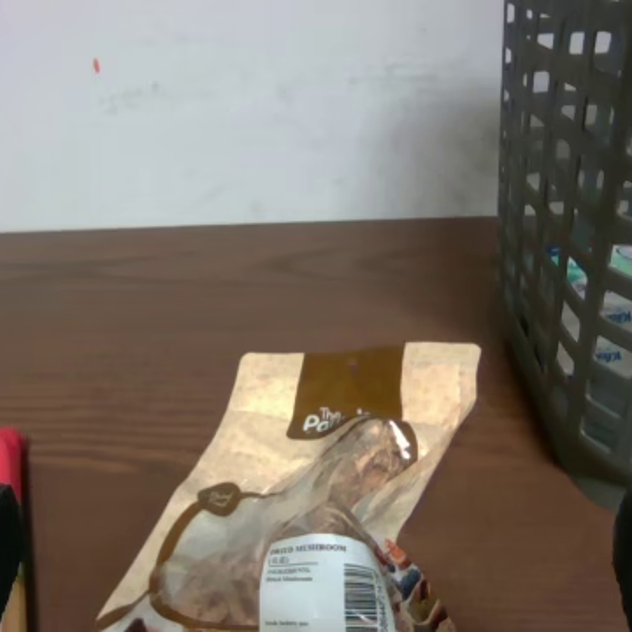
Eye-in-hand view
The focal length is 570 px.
end effector approach distance the brown packet located at (299, 492) (cm): 14
the barcode label located at (362, 604) left or right of hand: right
end effector to the barcode label located at (362, 604) axial (cm): 7
the barcode label located at (362, 604) vert. offset from the tool axis, wrist cam (cm): 11 down
